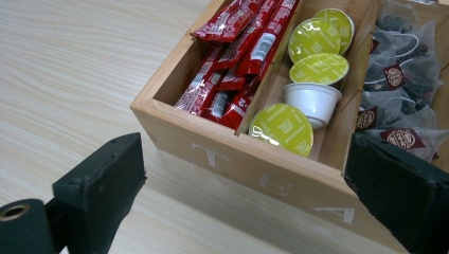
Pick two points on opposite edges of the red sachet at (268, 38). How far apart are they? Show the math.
Physical size ≈ 1.7 cm
Edge pixels: (262, 34), (278, 44)
Size in the image = √((278 − 262)² + (44 − 34)²) = 19 px
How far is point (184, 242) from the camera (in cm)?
18.8
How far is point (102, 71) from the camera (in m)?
0.281
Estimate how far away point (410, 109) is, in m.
0.182
